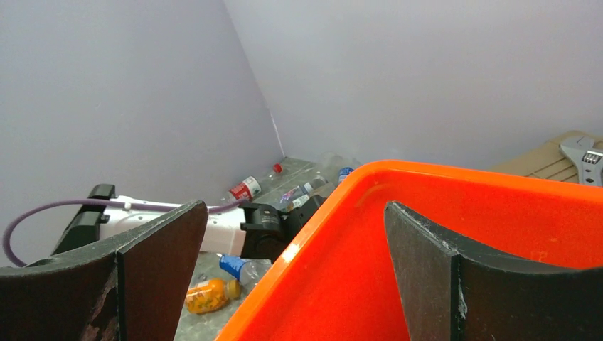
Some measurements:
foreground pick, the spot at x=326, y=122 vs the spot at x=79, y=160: spot at x=79, y=160
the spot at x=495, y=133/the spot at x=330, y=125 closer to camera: spot at x=495, y=133
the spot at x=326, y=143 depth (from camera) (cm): 101
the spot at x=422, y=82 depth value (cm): 68
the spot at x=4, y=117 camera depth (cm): 60
